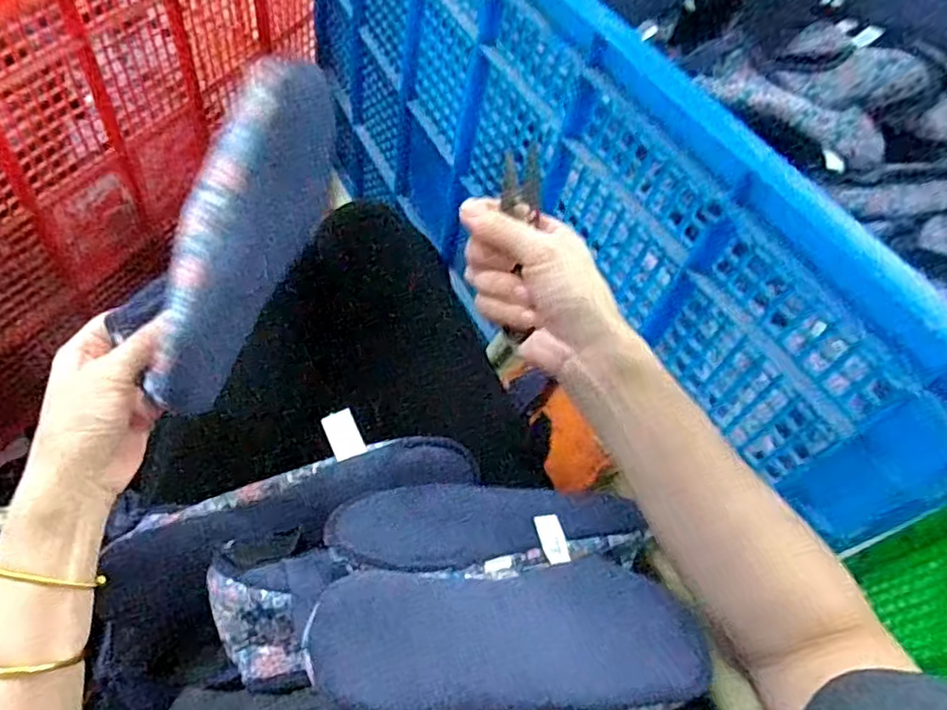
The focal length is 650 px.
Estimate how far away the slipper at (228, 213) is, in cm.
40.6
